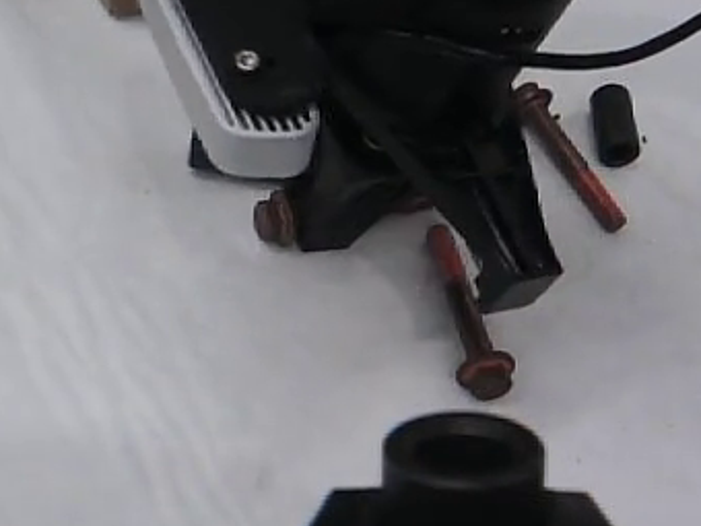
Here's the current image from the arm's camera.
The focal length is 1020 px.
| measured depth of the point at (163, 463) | 0.310 m |
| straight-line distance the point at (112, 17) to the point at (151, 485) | 0.204 m |
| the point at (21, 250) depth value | 0.349 m |
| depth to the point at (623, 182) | 0.420 m |
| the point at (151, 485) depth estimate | 0.306 m |
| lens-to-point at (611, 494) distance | 0.327 m |
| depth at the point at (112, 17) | 0.423 m |
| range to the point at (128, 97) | 0.399 m |
